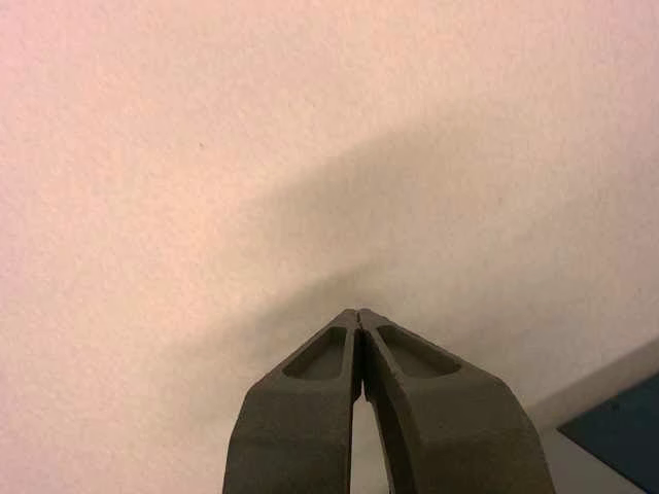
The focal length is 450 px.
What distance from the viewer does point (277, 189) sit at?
226mm

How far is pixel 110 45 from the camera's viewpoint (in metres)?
0.23

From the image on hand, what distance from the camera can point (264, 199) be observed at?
8.87 inches

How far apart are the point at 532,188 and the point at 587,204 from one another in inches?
1.09

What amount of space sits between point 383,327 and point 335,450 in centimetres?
5.5

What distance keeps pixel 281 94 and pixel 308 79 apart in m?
0.02

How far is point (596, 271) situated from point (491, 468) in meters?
0.18

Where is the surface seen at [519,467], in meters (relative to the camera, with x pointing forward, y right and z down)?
(0.069, 0.030, 0.035)

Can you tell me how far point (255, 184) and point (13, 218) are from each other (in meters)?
0.13

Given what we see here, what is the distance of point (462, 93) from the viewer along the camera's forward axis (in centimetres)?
22.6

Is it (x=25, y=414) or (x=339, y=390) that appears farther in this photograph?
(x=25, y=414)

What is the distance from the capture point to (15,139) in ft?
0.76

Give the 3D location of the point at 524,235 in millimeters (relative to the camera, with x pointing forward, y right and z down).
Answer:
(219, 96, -6)

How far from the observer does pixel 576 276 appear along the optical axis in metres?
0.22

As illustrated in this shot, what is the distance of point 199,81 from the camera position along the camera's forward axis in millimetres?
232

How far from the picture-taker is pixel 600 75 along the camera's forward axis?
0.737 ft

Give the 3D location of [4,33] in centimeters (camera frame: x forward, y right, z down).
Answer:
(23.8, -17.4, -11.5)

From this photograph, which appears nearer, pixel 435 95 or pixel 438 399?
pixel 438 399

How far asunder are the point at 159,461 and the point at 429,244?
0.17 m

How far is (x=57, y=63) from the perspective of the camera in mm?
235

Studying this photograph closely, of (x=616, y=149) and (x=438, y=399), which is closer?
(x=438, y=399)
